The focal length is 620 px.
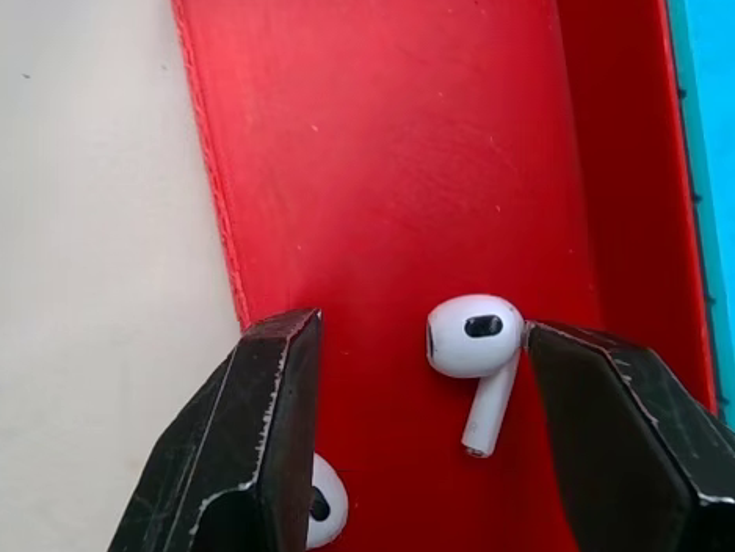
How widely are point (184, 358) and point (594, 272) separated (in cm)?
7.8

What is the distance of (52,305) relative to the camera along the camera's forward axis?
0.110 metres

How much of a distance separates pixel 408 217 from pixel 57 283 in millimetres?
64

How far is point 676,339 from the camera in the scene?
0.316 ft

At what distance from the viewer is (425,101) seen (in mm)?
116

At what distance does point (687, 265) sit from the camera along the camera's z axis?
0.295 ft

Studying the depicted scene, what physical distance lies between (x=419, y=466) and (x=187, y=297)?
2.04 inches

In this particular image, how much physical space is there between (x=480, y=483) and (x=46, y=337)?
8.2cm

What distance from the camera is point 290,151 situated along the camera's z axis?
112 mm

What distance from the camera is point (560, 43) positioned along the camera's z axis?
0.118 meters

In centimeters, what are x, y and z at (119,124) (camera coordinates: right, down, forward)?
(-4.4, -2.7, 11.1)

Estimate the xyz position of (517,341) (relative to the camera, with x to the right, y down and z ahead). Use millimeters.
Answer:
(27, 11, 109)

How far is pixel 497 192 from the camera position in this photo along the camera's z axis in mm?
117

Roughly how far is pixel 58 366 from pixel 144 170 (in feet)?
0.125

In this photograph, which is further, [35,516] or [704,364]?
[35,516]

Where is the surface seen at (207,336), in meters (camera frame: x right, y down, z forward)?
(-0.029, 0.011, 0.112)

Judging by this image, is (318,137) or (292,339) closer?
(292,339)

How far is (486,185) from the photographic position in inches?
4.60

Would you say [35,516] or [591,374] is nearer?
[591,374]

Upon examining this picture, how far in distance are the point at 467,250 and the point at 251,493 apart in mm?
69

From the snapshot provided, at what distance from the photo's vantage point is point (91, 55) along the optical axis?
0.111 metres
